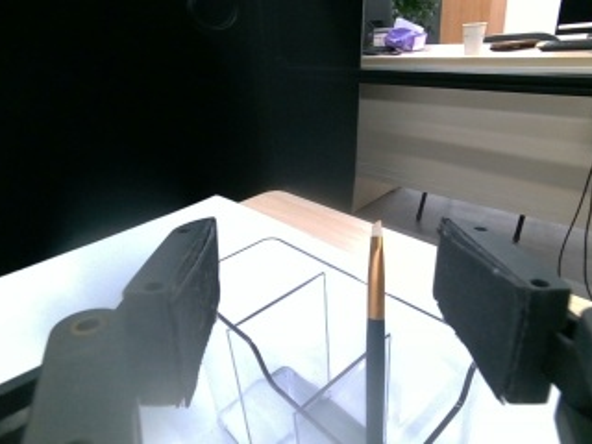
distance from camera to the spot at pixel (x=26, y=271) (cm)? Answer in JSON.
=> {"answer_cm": 41.6}
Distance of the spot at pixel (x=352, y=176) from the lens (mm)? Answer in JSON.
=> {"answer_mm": 1356}
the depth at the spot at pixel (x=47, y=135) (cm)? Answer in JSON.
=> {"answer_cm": 108.2}
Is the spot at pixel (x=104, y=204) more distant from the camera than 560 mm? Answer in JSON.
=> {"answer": true}
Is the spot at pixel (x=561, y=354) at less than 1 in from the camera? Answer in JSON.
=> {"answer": false}
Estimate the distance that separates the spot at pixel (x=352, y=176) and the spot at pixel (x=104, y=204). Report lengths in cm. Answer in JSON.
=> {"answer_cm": 79.9}
